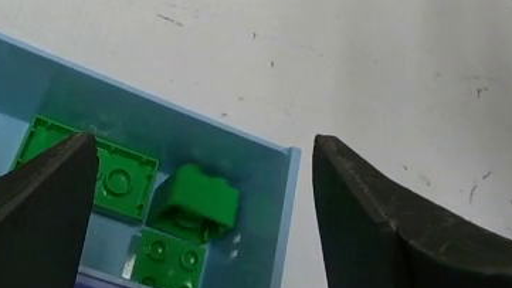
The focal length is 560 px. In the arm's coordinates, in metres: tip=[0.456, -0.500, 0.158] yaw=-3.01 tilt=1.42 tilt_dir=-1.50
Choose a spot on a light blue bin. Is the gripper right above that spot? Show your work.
Light blue bin: at (3, 82)
Going straight down, the gripper lands at: (100, 255)
Gap right in the picture ≈ -0.057 m
Gap up in the picture ≈ 0.059 m
Picture right, in the arm's axes = (cos(yaw), sin(yaw)) = (cos(-3.01), sin(-3.01)) = (-0.991, -0.131)
Picture up, in the arm's axes = (-sin(yaw), cos(yaw)) = (0.131, -0.991)
Move = gap right × picture right + gap up × picture up = -0.057 × (-0.991, -0.131) + 0.059 × (0.131, -0.991) = (0.064, -0.051) m
Goal = tip + move = (0.456, -0.500) + (0.064, -0.051) = (0.520, -0.551) m
Distance to move = √(0.064² + (-0.051)²) = 0.082 m
Lined up (within 0.02 m)? 0.082 ≥ 0.02, so no
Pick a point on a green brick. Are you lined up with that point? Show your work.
Green brick: at (168, 263)
Going straight down, the gripper lands at: (100, 255)
Gap right in the picture ≈ 0.028 m
Gap up in the picture ≈ -0.005 m
Picture right, in the arm's axes = (cos(yaw), sin(yaw)) = (cos(-3.01), sin(-3.01)) = (-0.991, -0.131)
Picture up, in the arm's axes = (-sin(yaw), cos(yaw)) = (0.131, -0.991)
Move = gap right × picture right + gap up × picture up = 0.028 × (-0.991, -0.131) + (-0.005) × (0.131, -0.991) = (-0.028, 0.001) m
Goal = tip + move = (0.456, -0.500) + (-0.028, 0.001) = (0.428, -0.499) m
Distance to move = √((-0.028)² + 0.001²) = 0.028 m
Lined up (within 0.02 m)? 0.028 ≥ 0.02, so no
